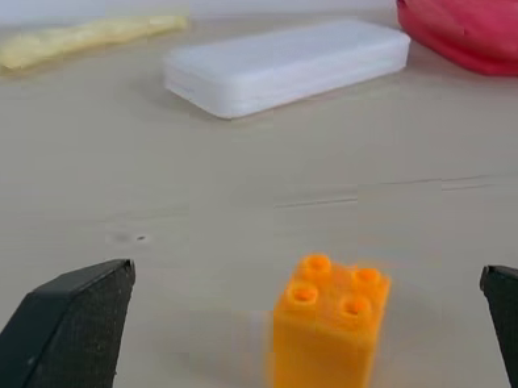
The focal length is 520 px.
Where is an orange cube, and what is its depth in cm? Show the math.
Location: (328, 337)
Opposite edges: (271, 325), (374, 348)
Size in the image = √((374 − 271)² + (348 − 325)²) = 106 px
True size ≈ 3.2 cm
Depth = focal length × true size / size in the image = 520 × 3.2 / 106 = 15.7 cm
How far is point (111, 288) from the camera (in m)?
0.09
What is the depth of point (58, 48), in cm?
45.2
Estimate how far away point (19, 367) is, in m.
0.06
